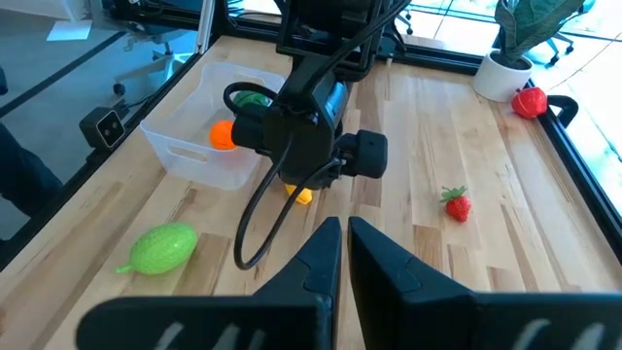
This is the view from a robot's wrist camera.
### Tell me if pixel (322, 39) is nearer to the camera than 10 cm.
No.

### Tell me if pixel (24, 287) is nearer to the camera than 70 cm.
Yes.

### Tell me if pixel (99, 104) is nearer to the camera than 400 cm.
Yes.

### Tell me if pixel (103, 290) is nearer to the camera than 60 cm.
Yes.

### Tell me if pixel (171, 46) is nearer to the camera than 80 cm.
No.

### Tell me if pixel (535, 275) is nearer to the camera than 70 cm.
Yes.

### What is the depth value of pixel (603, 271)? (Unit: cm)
40.5 cm.

